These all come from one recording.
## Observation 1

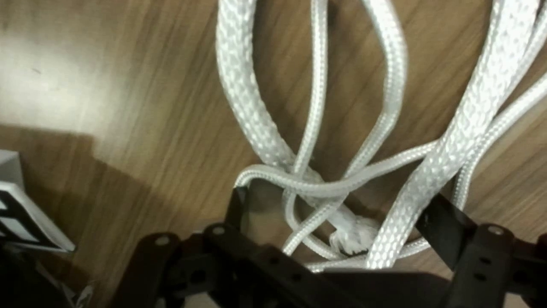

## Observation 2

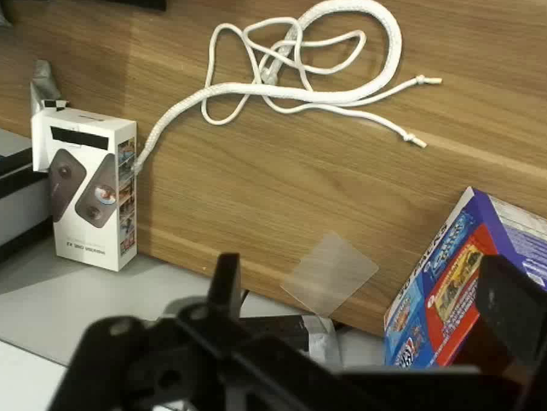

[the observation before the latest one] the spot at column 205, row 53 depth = 12.8cm
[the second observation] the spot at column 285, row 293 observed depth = 70.3cm
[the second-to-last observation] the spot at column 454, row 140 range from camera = 13.7cm
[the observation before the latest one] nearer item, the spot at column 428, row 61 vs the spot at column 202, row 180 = The spot at column 428, row 61
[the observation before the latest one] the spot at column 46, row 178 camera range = 15.8cm
